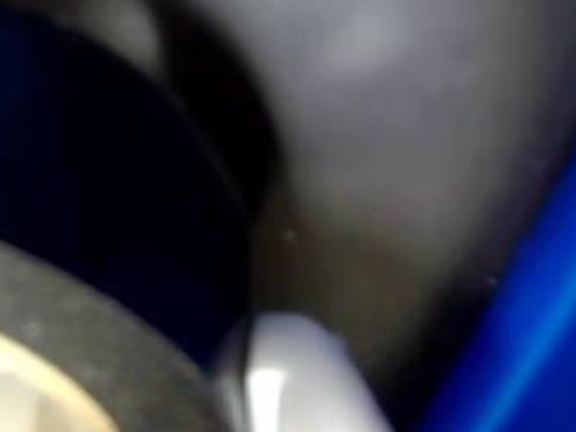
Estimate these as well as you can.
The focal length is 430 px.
What distance is there between the spot at column 218, row 0 and the spot at column 445, row 11 in inches?

2.2

Measure the straight-line distance from the spot at column 385, row 25 to the spot at column 525, row 85. Measure in inches.

1.6

how far between the spot at column 434, row 146 and the spot at column 540, row 83
Measure in inches.

1.1

What depth would a depth sensor at the camera report for the spot at column 445, row 11 in inches?

4.9

I'd like the distance from the camera to the spot at column 525, row 85. Measure in inches.

5.3

What's the camera depth reading for the spot at column 540, row 83 in inches?

5.3

What's the depth to the spot at column 385, row 25 in inches?

4.8

